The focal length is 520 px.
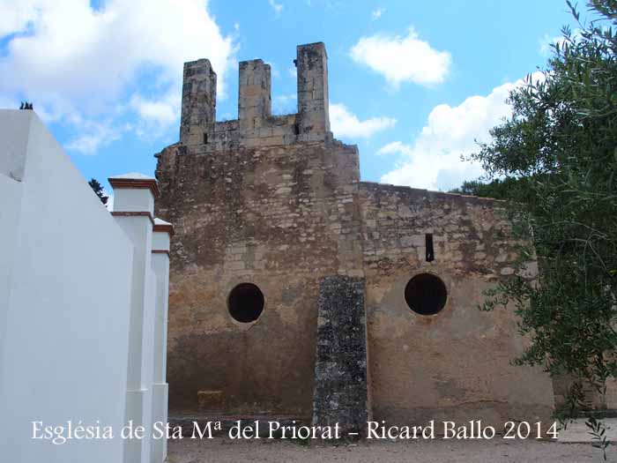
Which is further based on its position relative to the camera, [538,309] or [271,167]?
[271,167]

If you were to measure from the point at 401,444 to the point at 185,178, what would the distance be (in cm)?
679

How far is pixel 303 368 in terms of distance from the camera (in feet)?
31.0

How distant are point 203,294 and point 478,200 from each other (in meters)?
5.58

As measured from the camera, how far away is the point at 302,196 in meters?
10.5

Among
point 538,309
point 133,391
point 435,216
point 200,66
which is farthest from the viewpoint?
point 200,66

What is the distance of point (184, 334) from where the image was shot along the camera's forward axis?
33.4 feet

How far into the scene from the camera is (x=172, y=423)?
8.88 metres

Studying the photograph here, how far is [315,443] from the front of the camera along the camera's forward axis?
7723 millimetres

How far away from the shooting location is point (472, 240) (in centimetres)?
943

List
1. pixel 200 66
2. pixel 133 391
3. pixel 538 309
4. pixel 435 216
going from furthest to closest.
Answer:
pixel 200 66 → pixel 435 216 → pixel 133 391 → pixel 538 309

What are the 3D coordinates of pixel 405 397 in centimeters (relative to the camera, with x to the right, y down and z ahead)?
(166, 282, 887)

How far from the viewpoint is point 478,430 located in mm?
8539

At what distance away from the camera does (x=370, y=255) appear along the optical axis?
384 inches

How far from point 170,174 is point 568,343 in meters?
9.19

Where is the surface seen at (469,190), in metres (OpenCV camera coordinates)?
(6.43, -1.62, 20.86)

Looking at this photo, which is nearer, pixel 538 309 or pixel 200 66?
pixel 538 309

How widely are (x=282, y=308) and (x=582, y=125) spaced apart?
22.9 ft

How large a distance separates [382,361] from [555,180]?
5.73 m

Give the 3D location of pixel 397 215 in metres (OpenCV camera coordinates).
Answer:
(1.67, -0.30, 9.84)

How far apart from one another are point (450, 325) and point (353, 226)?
101 inches

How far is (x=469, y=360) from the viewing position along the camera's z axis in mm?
8891

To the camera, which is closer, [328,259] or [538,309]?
[538,309]
